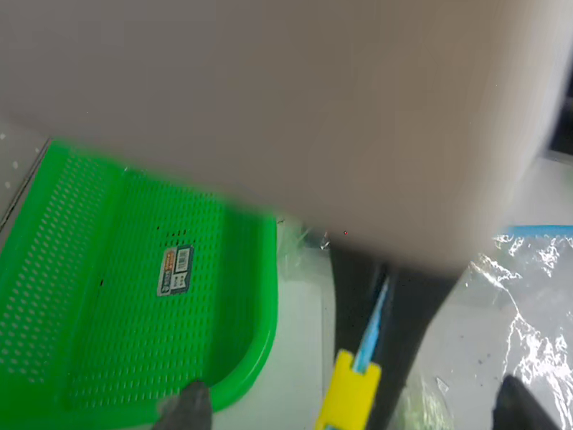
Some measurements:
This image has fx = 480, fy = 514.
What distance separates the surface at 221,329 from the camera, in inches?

20.6 inches

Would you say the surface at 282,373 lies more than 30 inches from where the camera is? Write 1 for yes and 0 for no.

0

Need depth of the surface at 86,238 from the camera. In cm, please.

59.6 centimeters

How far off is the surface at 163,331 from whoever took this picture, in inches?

21.1 inches

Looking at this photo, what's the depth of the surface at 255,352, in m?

0.404 meters

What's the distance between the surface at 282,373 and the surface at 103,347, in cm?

18.5 centimeters

